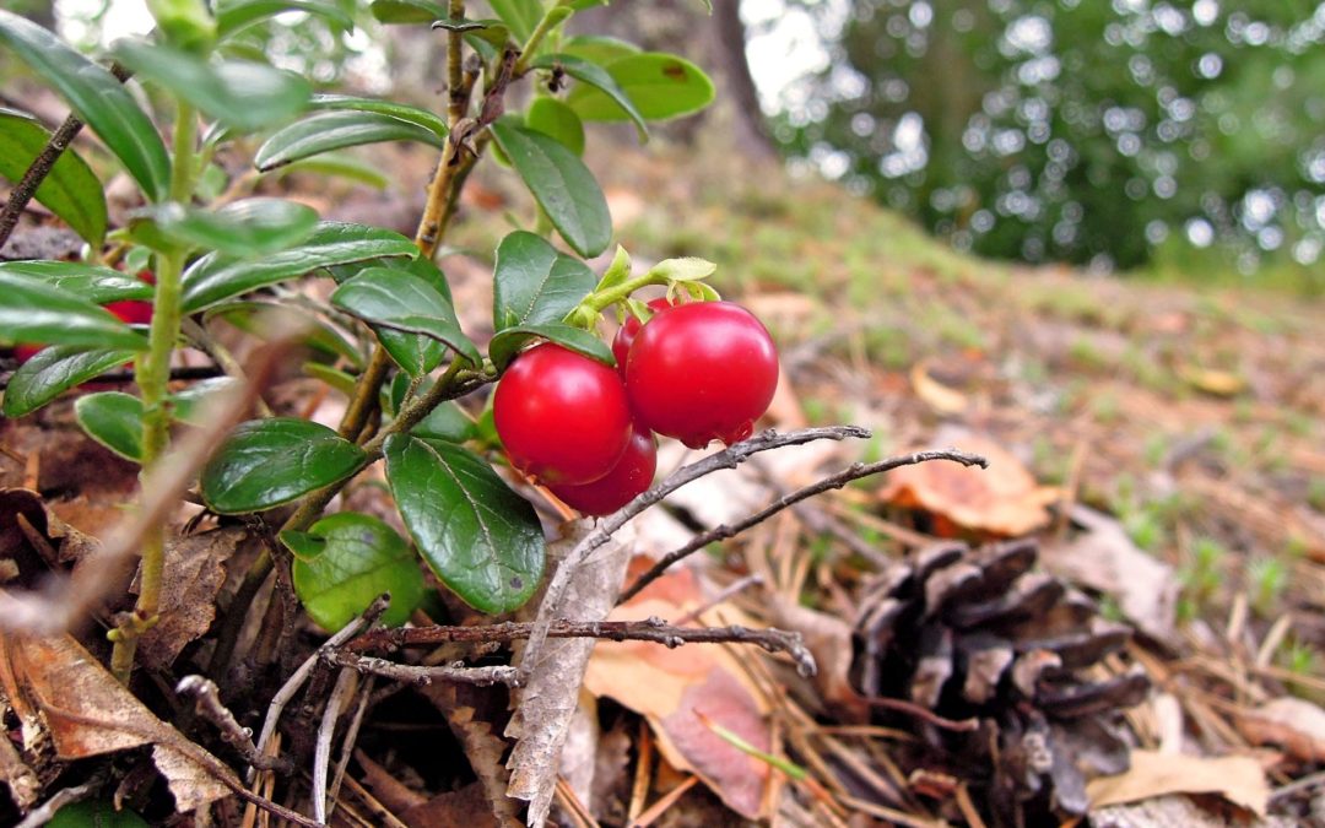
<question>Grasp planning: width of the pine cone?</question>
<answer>The real-world width of the pine cone is close to 0.028 m.</answer>
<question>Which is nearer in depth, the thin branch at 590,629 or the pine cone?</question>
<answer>Of the thin branch at 590,629 and the pine cone, the one in front from the camera's view is the thin branch.</answer>
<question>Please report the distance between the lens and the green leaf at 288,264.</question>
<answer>The green leaf at 288,264 has a depth from the camera of 0.069 m.</answer>
